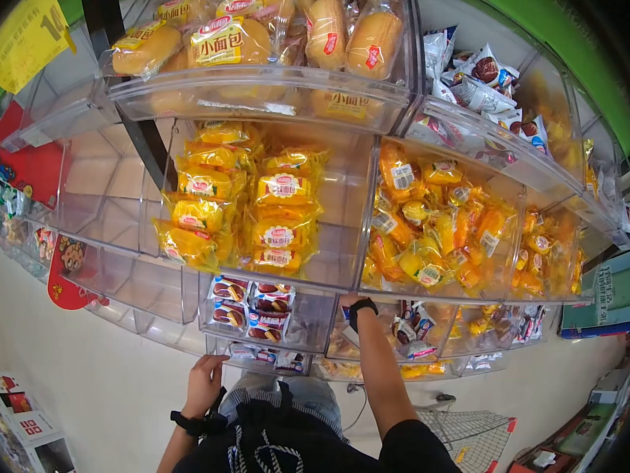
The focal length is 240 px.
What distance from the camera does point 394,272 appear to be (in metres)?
0.40

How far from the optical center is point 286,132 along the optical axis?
398 mm

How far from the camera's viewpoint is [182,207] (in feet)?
0.96

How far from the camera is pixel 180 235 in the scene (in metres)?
0.28

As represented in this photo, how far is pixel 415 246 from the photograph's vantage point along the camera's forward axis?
1.170ft

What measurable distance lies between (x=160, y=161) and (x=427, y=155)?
0.48 metres

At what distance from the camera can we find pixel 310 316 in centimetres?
76.0

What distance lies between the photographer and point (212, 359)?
0.37 m

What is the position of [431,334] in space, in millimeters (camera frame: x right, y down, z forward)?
(342, 281, 605)

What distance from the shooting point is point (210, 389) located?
1.081 ft

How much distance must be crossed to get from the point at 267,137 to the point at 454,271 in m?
0.41

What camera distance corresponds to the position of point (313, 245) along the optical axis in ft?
1.24

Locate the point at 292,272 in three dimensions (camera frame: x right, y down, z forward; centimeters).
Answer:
(-3.5, 5.7, 37.3)

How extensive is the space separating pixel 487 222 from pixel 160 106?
52.4 cm

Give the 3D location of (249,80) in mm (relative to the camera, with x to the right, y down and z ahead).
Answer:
(-53, -131, 167)
